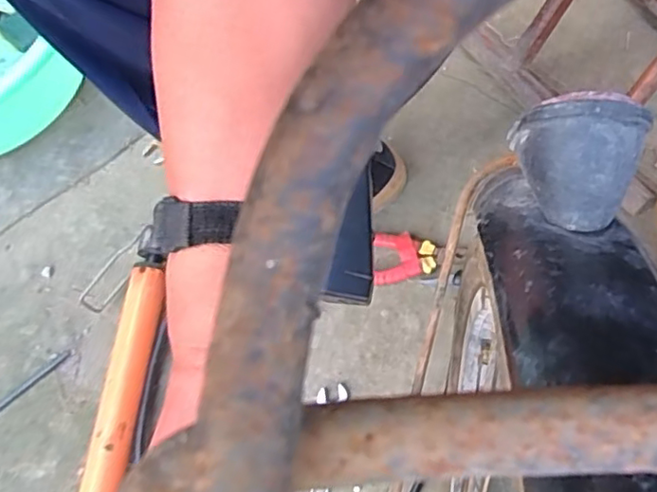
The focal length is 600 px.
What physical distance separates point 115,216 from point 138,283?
0.11m

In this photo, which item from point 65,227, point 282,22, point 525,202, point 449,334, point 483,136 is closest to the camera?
point 525,202

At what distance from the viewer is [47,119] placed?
2.588 feet

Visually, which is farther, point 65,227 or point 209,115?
point 65,227

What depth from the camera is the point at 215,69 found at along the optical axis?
0.28 meters

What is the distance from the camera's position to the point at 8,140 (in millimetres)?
769

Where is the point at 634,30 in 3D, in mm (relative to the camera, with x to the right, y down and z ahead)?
(403, -284, 711)

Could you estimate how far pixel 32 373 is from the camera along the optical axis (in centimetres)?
69.5

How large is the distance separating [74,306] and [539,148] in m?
0.63

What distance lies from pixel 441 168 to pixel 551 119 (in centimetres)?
52.3

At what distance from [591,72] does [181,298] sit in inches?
24.13

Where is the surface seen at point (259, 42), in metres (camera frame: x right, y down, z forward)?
(-0.029, -0.094, 0.280)

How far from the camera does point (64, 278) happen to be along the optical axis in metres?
0.73

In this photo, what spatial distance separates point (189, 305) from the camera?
30.6 cm

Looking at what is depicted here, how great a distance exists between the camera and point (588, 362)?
0.13 metres

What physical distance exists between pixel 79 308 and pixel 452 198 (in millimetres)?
414

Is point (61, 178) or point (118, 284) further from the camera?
point (61, 178)

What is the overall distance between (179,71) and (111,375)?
0.43 meters

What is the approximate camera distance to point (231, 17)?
278mm

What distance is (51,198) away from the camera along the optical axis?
2.607 ft

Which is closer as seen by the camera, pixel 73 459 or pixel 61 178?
pixel 73 459

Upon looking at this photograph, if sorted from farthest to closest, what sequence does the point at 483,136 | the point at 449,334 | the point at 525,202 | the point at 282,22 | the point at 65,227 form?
1. the point at 65,227
2. the point at 483,136
3. the point at 449,334
4. the point at 282,22
5. the point at 525,202

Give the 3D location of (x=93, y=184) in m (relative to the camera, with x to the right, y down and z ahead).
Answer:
(-0.266, -0.077, 0.786)
